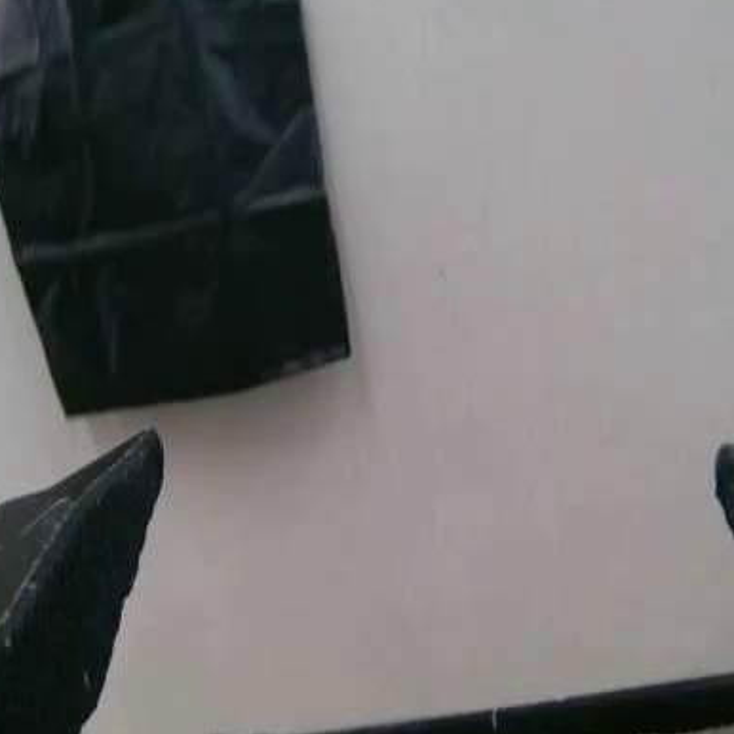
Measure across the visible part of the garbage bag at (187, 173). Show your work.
Real size ≈ 29.4 cm
Edge pixels: (1, 201), (319, 154)
Size in the image = √((319 − 1)² + (201 − 154)²) = 321 px
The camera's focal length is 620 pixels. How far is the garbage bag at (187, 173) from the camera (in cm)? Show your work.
Depth = focal length × real size ÷ size in the image = 620 × 29.4 ÷ 321 = 56.8 cm
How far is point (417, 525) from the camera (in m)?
0.67
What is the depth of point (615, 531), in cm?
65.3
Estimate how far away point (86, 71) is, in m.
0.52
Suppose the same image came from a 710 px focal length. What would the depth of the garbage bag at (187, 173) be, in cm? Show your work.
Depth = focal length × real size ÷ size in the image = 710 × 29.4 ÷ 321 = 65.0 cm
